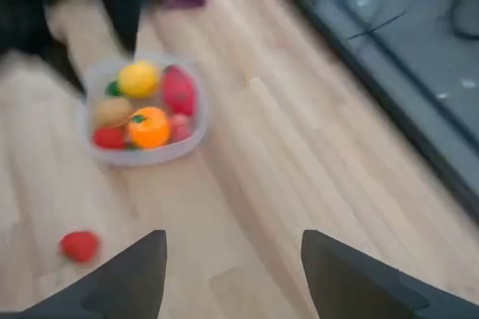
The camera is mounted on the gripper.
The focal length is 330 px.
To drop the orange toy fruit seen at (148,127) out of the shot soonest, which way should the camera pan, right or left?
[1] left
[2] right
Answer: [2] right
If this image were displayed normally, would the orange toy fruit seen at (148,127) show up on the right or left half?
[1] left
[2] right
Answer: [1] left
